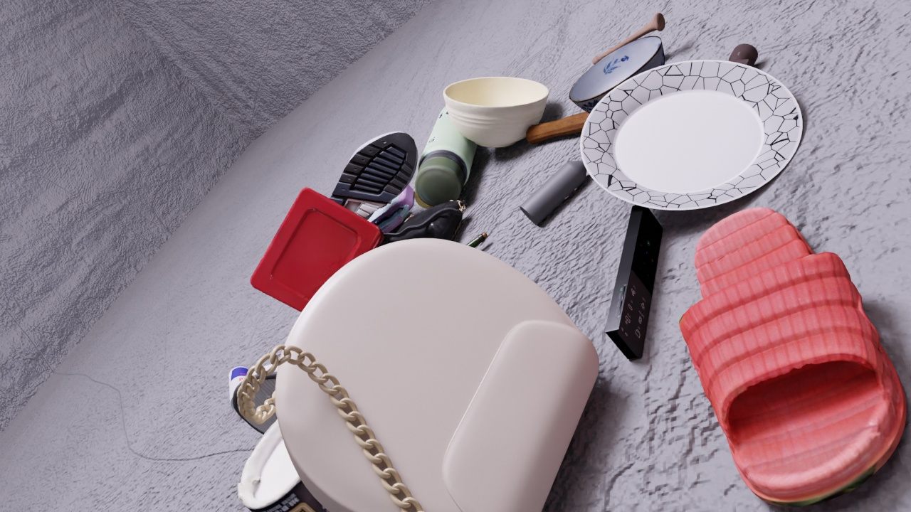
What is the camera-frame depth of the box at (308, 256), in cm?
90.0
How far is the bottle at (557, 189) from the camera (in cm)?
73.9
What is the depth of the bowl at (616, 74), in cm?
72.4
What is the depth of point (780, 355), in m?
0.379
